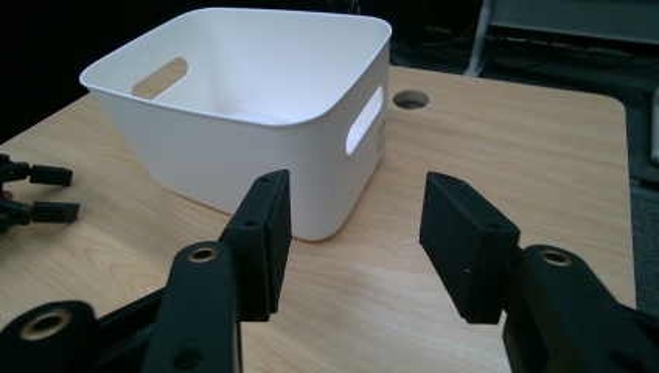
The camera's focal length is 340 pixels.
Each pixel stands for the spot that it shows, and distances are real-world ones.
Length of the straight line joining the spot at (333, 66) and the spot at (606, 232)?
30.7cm.
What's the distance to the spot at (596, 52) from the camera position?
167.5cm.
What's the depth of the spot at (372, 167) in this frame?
35.3cm.
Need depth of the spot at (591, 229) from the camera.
30.4cm.
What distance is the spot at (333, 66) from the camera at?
36.9cm.
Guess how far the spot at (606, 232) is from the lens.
30.0cm.
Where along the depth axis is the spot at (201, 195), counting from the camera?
35.1cm.
